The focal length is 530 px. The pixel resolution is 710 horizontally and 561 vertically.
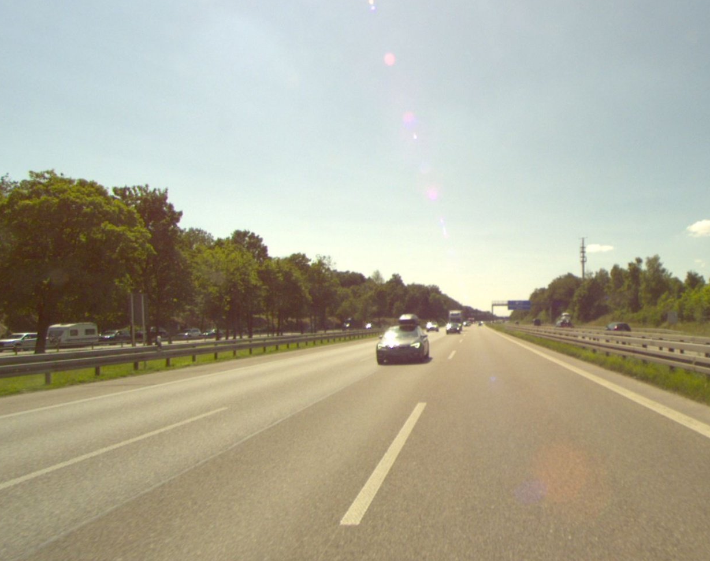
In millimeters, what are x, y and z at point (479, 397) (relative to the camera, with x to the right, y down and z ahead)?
(2669, 2472, 10638)

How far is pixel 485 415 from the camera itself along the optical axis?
28.6 feet

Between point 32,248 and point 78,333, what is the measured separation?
1198 inches

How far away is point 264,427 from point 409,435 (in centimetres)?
268

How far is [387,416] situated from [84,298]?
2630cm

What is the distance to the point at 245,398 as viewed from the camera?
42.6ft

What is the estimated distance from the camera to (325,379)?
1628 cm

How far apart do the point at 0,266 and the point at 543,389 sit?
35.6 meters

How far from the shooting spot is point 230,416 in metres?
10.4

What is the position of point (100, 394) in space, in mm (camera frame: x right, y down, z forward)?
(-6281, 3054, 15386)

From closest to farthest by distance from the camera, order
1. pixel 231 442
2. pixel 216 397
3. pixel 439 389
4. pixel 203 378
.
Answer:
pixel 231 442 → pixel 439 389 → pixel 216 397 → pixel 203 378

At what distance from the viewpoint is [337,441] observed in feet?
24.7

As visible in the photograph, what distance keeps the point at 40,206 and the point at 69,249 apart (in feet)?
12.5

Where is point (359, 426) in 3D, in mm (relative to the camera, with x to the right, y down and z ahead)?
(146, 2366, 8552)

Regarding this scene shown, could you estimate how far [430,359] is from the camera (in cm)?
2213

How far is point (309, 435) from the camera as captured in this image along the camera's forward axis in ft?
26.6

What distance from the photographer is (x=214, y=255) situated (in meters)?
51.5

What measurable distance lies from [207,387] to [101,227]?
19.2 metres

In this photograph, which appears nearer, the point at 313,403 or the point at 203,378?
the point at 313,403

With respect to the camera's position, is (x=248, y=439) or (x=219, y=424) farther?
(x=219, y=424)

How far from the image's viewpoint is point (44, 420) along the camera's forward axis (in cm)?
1146

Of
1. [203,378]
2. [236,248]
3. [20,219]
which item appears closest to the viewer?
[203,378]

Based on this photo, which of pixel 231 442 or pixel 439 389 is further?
pixel 439 389
